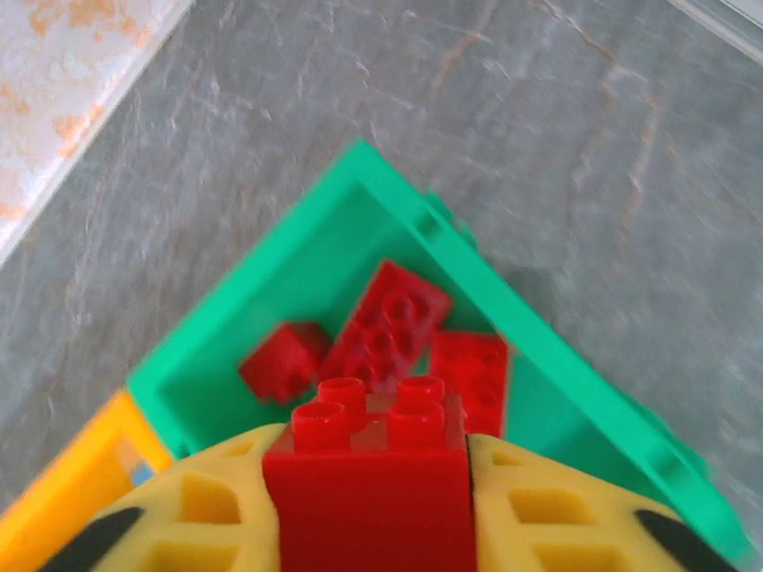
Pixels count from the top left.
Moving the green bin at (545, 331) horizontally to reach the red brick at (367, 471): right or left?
Left.

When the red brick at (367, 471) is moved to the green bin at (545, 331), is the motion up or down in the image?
Up.

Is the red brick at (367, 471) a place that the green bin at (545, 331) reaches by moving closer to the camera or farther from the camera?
Closer.

